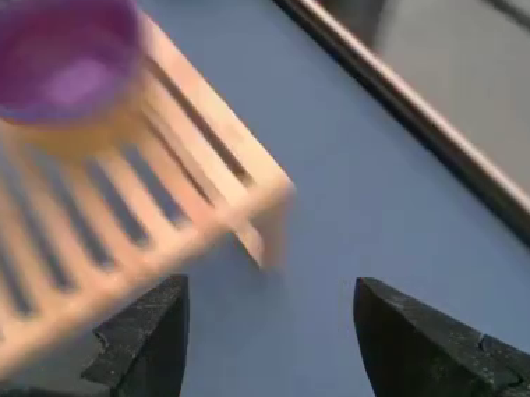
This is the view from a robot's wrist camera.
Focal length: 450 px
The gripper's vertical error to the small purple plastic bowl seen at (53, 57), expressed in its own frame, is 5 centimeters up.
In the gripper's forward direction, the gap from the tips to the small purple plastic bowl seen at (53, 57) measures 25 centimeters.
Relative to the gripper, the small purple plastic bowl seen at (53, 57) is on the left.
